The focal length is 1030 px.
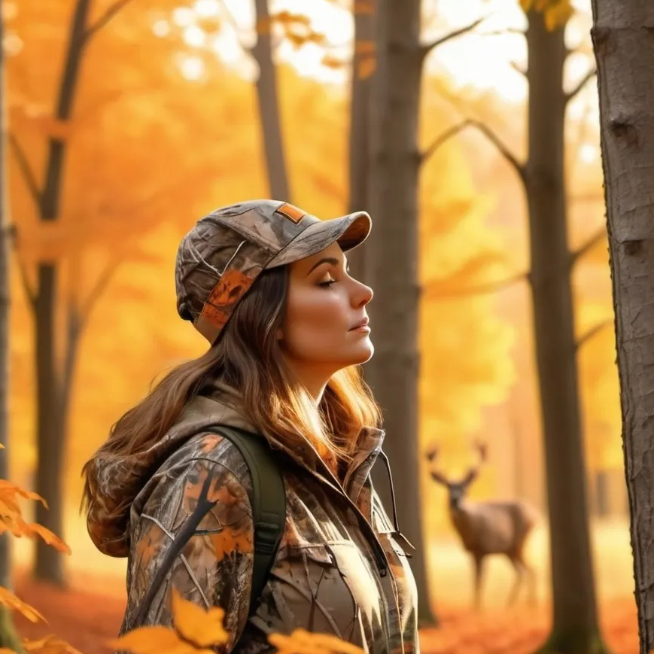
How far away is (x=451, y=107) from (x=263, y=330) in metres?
14.8

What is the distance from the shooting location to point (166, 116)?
14.7m

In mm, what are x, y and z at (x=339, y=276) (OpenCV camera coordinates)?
(30, -118, 2406)

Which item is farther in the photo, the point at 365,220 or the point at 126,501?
the point at 365,220

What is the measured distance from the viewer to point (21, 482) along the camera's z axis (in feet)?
96.4

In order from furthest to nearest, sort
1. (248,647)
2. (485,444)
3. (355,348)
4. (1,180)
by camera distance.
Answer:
(485,444) > (1,180) > (355,348) > (248,647)

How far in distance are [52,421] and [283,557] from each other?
9771 mm

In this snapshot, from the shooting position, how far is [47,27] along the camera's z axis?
13.3 m

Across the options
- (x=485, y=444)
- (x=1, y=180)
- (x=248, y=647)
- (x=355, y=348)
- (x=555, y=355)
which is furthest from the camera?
(x=485, y=444)

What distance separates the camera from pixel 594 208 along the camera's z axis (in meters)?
31.0

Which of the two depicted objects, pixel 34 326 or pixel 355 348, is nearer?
pixel 355 348

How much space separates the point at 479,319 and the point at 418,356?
1030cm

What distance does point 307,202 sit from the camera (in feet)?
46.8

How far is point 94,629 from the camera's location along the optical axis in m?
8.97

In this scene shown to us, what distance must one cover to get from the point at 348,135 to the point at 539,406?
11.7 ft

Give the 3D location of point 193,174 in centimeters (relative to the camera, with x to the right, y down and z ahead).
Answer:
(-180, -204, 1386)

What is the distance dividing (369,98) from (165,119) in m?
5.42

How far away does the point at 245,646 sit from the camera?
6.51ft

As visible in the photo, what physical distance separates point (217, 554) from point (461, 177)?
46.4 ft

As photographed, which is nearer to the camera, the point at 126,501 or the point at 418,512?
the point at 126,501

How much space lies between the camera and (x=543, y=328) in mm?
8024

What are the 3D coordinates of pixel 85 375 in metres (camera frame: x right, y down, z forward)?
(-5.02, 1.00, 21.34)

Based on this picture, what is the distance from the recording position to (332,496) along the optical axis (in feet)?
7.10
